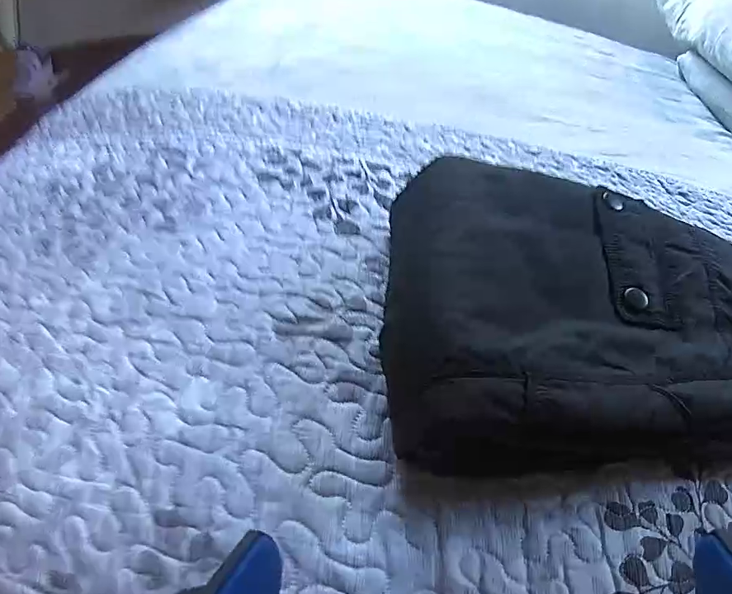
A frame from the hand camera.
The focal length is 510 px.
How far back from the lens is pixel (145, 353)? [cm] about 31.5 cm
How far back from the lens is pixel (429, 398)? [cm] about 23.1 cm
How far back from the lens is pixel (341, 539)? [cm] about 23.7 cm
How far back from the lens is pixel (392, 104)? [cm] about 68.1 cm
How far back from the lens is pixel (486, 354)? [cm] about 23.7 cm
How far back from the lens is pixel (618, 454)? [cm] about 25.7 cm
